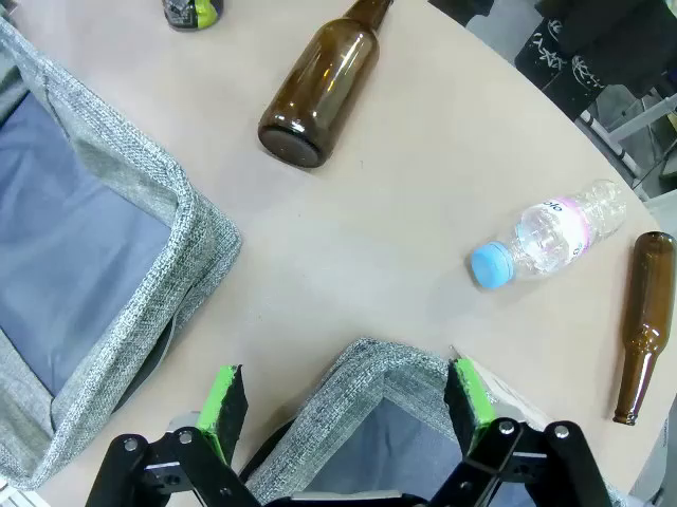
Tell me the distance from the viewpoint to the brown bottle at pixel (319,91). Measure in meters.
about 0.244m
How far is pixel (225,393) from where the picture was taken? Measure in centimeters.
about 12.6cm
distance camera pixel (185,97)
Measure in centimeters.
about 27.7cm
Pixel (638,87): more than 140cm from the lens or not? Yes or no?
no
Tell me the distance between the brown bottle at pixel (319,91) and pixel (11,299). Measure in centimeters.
about 29.0cm
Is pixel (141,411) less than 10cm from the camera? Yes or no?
no
